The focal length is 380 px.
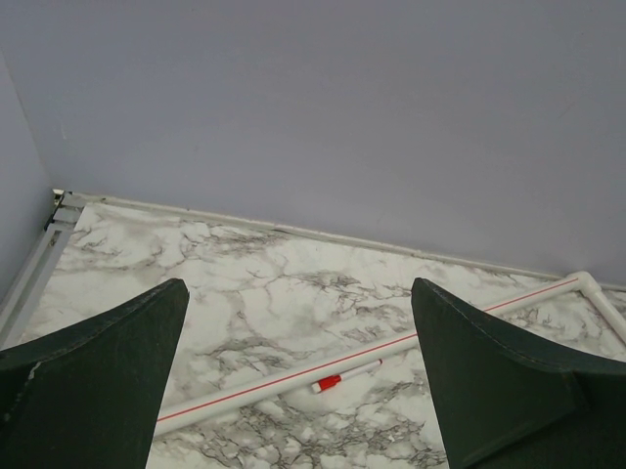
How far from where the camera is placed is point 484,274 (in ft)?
2.375

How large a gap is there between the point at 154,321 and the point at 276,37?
37.6 cm

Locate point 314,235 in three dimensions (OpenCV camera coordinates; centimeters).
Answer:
(-0.3, -0.6, 66.1)

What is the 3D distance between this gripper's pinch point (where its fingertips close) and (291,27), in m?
0.349

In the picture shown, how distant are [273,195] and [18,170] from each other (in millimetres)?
338

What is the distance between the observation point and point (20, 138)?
48.4 centimetres

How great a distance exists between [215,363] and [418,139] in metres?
0.396

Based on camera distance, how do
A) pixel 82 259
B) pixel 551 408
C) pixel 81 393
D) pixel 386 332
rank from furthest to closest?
pixel 386 332 > pixel 82 259 > pixel 81 393 > pixel 551 408

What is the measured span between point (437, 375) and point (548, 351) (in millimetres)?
47

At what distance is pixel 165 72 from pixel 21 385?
17.79 inches

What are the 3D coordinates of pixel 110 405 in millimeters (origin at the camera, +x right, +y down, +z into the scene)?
(-52, 42, 95)

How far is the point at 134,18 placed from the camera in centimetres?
39.4

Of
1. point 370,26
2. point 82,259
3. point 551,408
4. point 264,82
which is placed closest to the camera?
point 551,408

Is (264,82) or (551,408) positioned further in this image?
(264,82)

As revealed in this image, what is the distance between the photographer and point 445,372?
0.362 feet

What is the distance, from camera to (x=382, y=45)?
413mm

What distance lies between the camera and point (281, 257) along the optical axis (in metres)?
0.615

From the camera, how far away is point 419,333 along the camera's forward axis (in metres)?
0.138

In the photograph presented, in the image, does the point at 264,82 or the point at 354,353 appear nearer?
the point at 264,82

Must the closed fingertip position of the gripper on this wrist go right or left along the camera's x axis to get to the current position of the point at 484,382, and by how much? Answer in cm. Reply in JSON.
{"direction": "right", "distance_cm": 4.4}

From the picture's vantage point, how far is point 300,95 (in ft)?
1.522

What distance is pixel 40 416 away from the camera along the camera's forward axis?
0.235ft

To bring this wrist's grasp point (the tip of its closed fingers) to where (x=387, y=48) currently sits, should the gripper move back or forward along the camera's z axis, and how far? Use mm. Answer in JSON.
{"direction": "forward", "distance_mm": 267}

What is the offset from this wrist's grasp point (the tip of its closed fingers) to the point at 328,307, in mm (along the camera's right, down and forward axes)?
(25, 84, 434)

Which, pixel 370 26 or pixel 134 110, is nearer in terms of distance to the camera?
pixel 370 26

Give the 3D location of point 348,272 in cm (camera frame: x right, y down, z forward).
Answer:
(5.4, 5.4, 63.5)

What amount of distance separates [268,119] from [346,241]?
0.268 metres
